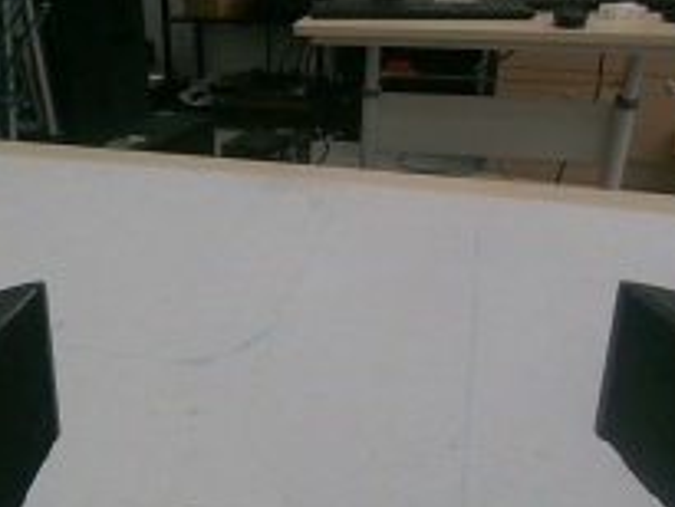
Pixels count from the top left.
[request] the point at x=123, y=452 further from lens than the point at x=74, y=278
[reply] No
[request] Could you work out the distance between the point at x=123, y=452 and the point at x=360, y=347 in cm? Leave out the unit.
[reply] 9.2
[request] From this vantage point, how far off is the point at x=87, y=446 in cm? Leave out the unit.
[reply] 19.8
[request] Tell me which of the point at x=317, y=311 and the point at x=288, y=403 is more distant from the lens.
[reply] point at x=317, y=311
